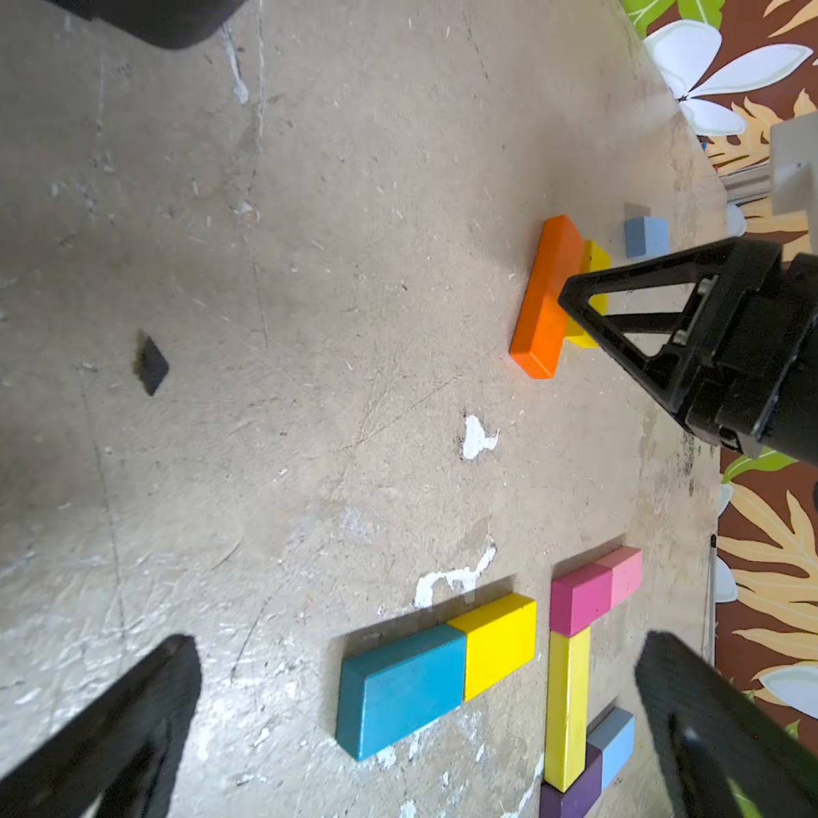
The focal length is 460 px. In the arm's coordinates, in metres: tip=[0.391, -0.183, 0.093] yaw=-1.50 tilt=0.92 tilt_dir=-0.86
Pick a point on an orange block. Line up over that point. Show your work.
Orange block: pixel (542, 319)
Going straight down, the gripper lands at: (251, 571)
Error right in the picture ~ 0.158 m
Error up in the picture ~ 0.097 m
Picture right, in the arm's axes = (cos(yaw), sin(yaw)) = (cos(-1.50), sin(-1.50)) = (0.071, -0.997)
Picture up, in the arm's axes = (-sin(yaw), cos(yaw)) = (0.997, 0.071)
Move = error right * picture right + error up * picture up = 0.158 * (0.071, -0.997) + 0.097 * (0.997, 0.071) = (0.108, -0.151) m
Target = tip + move = (0.391, -0.183) + (0.108, -0.151) = (0.499, -0.334) m
Length of the move = sqrt(0.108**2 + (-0.151)**2) = 0.186 m
Lined up already (within 0.02 m)? 0.186 >= 0.02, so no
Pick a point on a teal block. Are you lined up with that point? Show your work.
Teal block: pixel (401, 683)
Going straight down, the gripper lands at: (251, 571)
Error right in the picture ~ 0.056 m
Error up in the picture ~ -0.051 m
Picture right, in the arm's axes = (cos(yaw), sin(yaw)) = (cos(-1.50), sin(-1.50)) = (0.071, -0.997)
Picture up, in the arm's axes = (-sin(yaw), cos(yaw)) = (0.997, 0.071)
Move = error right * picture right + error up * picture up = 0.056 * (0.071, -0.997) + (-0.051) * (0.997, 0.071) = (-0.047, -0.059) m
Target = tip + move = (0.391, -0.183) + (-0.047, -0.059) = (0.344, -0.242) m
Length of the move = sqrt((-0.047)**2 + (-0.059)**2) = 0.075 m
Lined up (within 0.02 m)? 0.075 >= 0.02, so no
